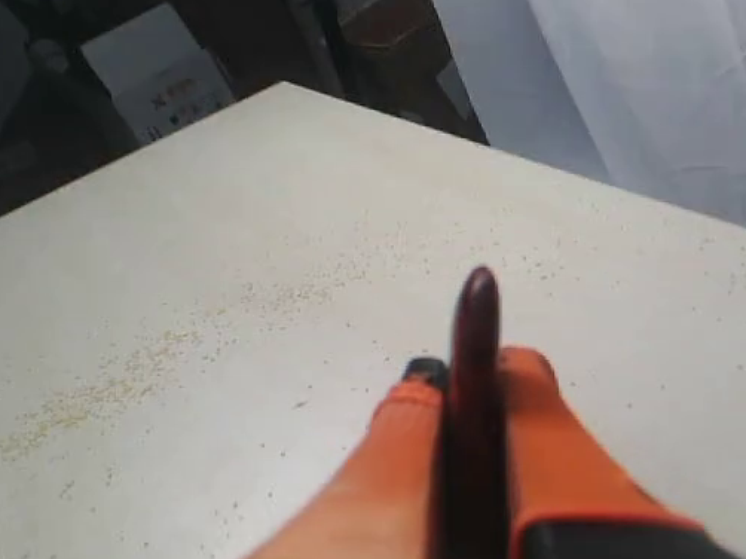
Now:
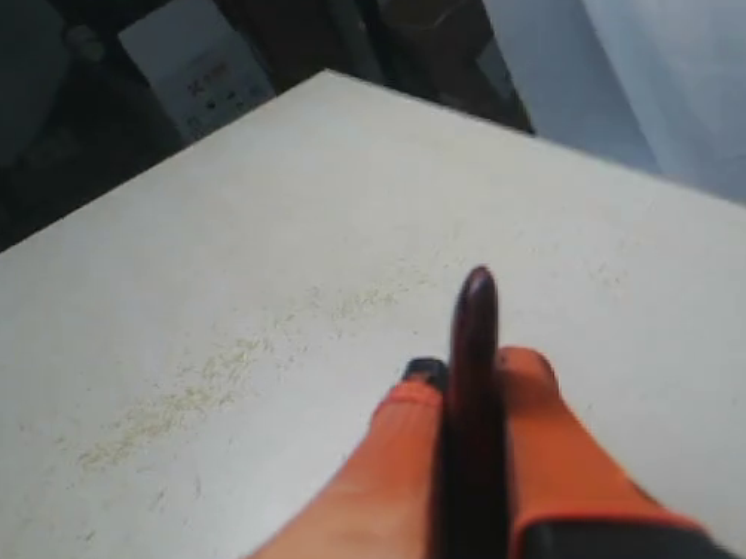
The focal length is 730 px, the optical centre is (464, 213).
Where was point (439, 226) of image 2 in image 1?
[381, 227]
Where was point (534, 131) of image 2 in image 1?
[489, 143]
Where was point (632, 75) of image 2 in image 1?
[584, 94]
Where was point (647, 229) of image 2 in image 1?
[584, 232]
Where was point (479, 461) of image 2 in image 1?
on the gripper
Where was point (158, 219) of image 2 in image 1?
[100, 218]
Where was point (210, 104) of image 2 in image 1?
[172, 120]
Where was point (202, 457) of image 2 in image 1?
[117, 447]
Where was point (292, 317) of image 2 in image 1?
[224, 312]
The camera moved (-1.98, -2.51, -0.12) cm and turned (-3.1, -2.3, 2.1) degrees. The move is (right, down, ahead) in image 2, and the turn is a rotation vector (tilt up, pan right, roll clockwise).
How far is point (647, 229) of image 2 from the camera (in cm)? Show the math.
Match in image 1: (584, 232)
Lens distortion: small
With the camera's turn undone = (584, 232) rotated by (3.1, 2.3, -2.1) degrees = (614, 188)
Disparity in y = 188 - 229 = -41 px
Pixels from centre = 188 - 213 = -25 px
Depth = (focal length · move down - pixels from centre · move ahead) / disparity = (730 · (-2.51) - (-25) · (-0.12)) / (-41) = (-1832.3 - 3) / (-41) = -1835.3 / (-41) = 44.8 cm
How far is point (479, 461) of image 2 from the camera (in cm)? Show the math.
Match in image 1: it moves with the camera, so can't triangulate
Estimated depth ≈ 9.7 cm
